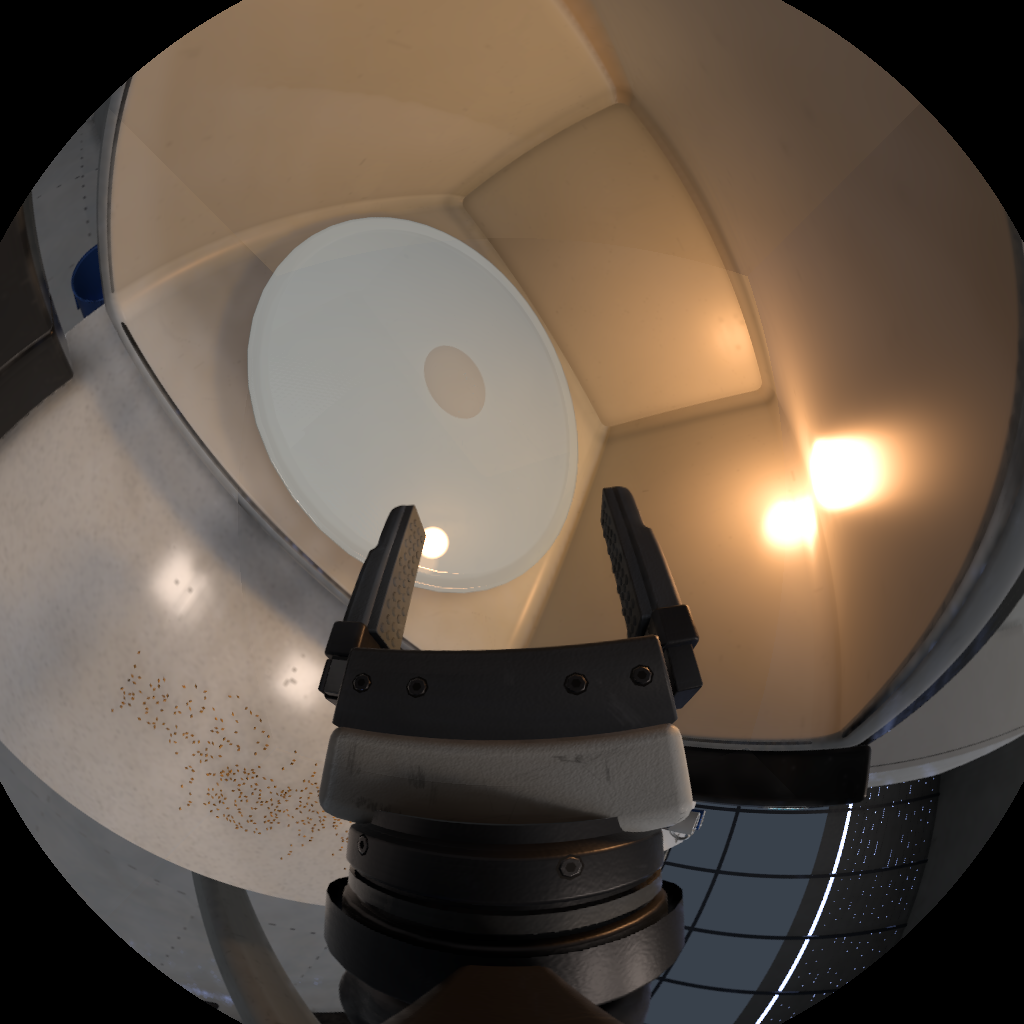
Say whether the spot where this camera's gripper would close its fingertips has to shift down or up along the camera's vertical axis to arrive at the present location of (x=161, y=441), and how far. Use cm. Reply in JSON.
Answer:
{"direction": "up", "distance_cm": 3.9}

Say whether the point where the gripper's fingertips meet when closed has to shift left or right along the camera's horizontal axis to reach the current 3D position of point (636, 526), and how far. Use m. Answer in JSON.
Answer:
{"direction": "right", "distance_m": 0.040}

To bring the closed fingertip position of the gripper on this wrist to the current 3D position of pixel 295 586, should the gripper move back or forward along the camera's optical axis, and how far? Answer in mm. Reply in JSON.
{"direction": "forward", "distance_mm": 47}

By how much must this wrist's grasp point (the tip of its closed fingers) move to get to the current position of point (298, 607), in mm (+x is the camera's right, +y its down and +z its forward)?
(-127, 57, 46)

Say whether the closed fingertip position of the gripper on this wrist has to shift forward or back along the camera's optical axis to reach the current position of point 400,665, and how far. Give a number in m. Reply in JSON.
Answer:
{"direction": "back", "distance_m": 0.064}

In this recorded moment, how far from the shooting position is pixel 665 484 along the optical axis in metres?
0.290

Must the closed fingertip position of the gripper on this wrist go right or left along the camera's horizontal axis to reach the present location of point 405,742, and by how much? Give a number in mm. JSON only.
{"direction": "left", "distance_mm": 19}

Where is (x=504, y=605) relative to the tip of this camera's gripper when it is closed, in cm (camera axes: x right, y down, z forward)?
(-0.5, 6.9, 12.2)

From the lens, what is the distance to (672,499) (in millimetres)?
272

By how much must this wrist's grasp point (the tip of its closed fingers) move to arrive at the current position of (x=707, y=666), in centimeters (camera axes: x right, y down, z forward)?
(11.1, 8.6, 3.0)

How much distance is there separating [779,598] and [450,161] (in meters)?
0.395

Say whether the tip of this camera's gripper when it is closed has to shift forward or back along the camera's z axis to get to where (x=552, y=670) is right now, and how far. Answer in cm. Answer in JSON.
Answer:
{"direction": "back", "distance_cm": 6.7}

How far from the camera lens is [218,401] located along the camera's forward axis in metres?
0.120

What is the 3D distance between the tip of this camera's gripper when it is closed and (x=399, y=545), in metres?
0.042

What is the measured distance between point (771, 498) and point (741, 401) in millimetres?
147

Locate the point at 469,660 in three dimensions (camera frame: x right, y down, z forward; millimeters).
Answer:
(-9, 30, 67)

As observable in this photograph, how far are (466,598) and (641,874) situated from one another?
0.667 ft

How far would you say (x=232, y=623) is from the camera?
143 mm

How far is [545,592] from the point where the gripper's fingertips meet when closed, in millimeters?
165

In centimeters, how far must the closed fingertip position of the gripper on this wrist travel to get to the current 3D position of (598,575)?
15.6
